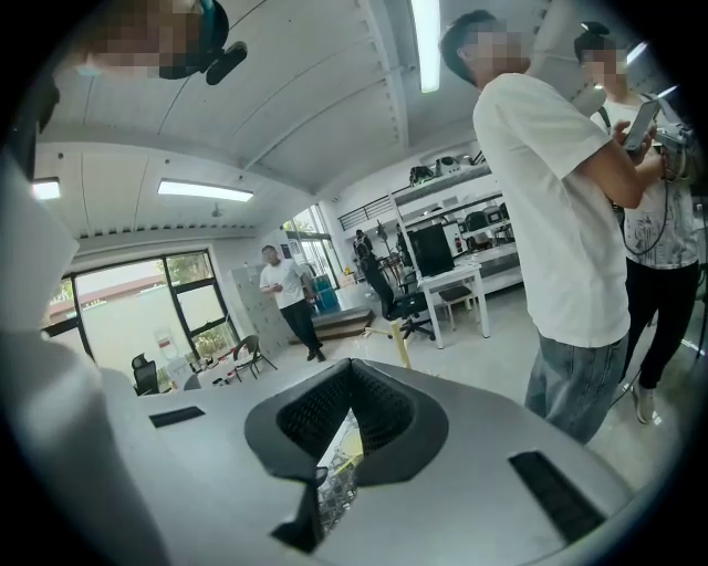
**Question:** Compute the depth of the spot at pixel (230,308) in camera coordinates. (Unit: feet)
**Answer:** around 9.1 ft

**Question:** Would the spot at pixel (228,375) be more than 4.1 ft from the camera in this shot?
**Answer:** yes

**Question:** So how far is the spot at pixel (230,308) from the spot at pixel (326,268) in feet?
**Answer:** around 12.6 ft

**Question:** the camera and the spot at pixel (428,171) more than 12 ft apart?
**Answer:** no

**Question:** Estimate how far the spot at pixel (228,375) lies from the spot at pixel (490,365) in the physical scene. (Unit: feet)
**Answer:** around 11.1 ft

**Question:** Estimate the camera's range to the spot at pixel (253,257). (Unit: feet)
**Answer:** around 11.5 ft

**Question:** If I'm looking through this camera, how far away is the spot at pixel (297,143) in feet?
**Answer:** around 5.5 ft

